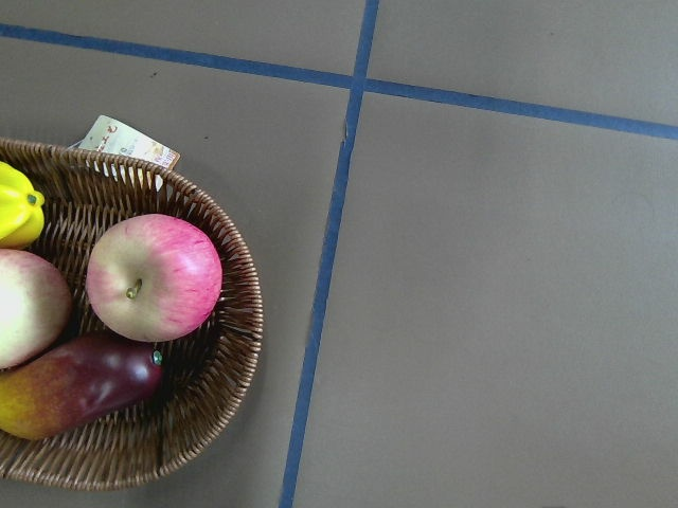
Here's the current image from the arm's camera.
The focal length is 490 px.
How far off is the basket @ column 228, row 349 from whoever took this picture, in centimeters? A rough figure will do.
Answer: 35 cm.
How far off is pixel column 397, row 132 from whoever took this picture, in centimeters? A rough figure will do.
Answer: 37 cm.
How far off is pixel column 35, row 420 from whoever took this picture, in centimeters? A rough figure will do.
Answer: 31 cm.
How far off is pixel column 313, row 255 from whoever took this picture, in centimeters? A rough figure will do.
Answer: 37 cm.
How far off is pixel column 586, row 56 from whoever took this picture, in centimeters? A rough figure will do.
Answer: 37 cm.
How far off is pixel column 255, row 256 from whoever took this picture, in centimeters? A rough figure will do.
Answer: 38 cm.
